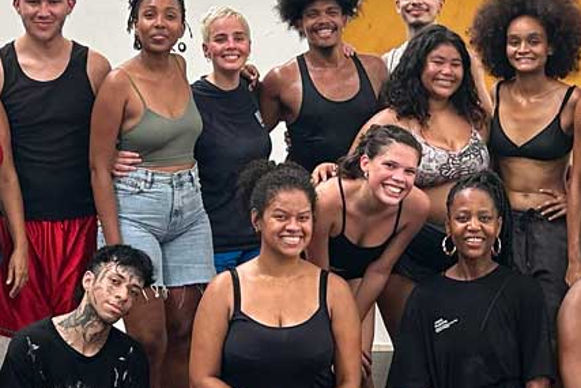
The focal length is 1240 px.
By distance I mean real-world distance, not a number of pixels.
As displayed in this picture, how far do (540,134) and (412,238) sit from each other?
516 millimetres

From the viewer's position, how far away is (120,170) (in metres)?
3.92

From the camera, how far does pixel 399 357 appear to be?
3.44 m

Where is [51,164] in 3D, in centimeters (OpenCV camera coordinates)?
(-75, -9, 400)

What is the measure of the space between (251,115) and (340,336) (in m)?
1.08

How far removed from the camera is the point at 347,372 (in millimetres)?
3397

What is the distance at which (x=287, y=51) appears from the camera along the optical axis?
668 centimetres

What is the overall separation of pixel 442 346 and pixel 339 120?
3.32ft

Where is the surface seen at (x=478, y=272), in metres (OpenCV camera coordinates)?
(0.54, 0.23, 3.51)

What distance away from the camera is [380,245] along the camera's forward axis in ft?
12.3

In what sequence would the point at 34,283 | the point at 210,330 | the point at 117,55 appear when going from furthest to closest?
the point at 117,55 > the point at 34,283 > the point at 210,330

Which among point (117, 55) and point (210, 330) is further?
point (117, 55)

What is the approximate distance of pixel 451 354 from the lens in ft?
11.2

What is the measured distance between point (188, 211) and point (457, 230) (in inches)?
37.6

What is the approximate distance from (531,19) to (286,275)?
1.14 m

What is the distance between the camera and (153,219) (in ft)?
12.8

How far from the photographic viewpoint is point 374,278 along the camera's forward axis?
12.2ft

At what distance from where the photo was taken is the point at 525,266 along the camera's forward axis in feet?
12.6

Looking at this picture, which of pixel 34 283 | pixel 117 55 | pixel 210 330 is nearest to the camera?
pixel 210 330

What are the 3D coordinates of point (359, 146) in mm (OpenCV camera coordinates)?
(207, -141, 3692)

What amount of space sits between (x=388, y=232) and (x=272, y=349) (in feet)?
1.93

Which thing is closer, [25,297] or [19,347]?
[19,347]

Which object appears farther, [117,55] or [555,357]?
[117,55]
